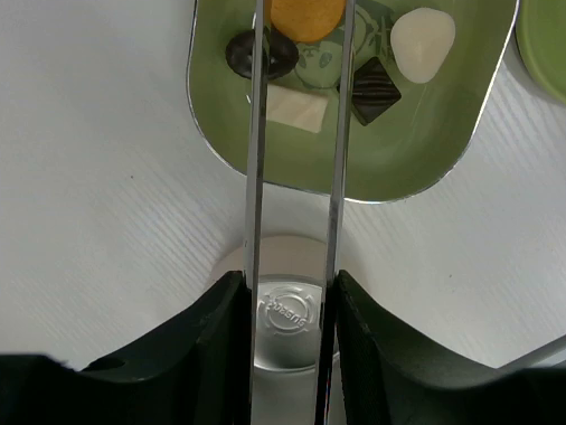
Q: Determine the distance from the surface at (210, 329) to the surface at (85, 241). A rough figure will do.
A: 0.22 meters.
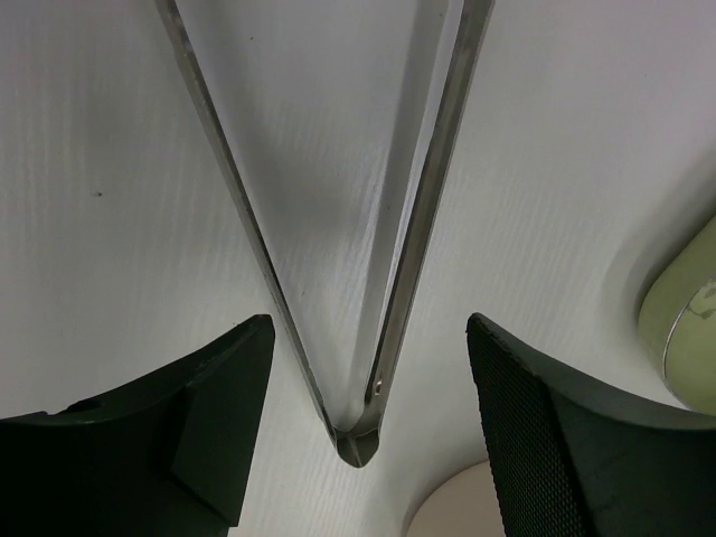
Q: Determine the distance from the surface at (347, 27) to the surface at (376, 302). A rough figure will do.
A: 0.11 meters.
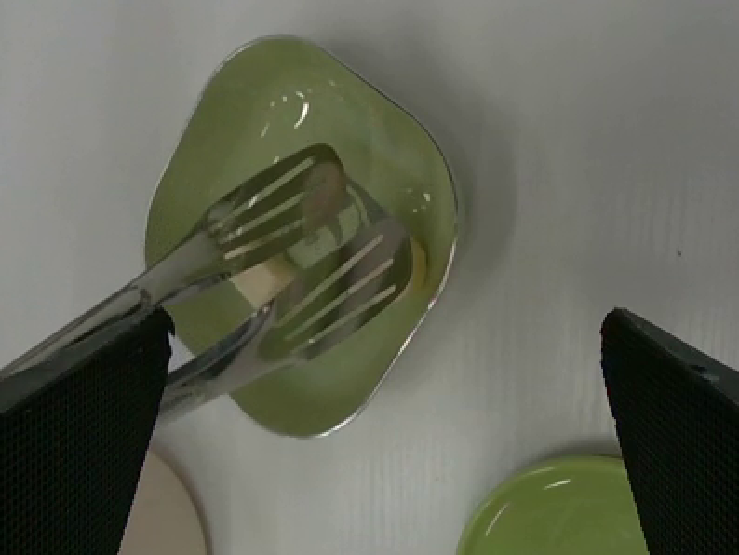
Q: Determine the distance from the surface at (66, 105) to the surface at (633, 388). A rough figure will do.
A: 0.39 meters.
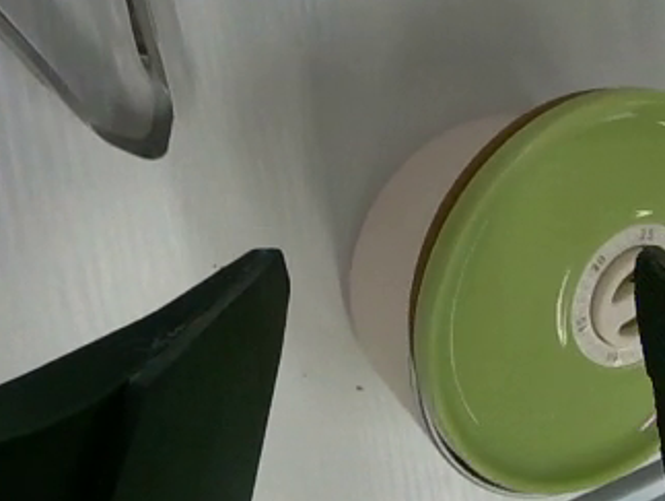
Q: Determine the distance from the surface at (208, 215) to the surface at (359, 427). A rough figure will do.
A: 0.10 meters.
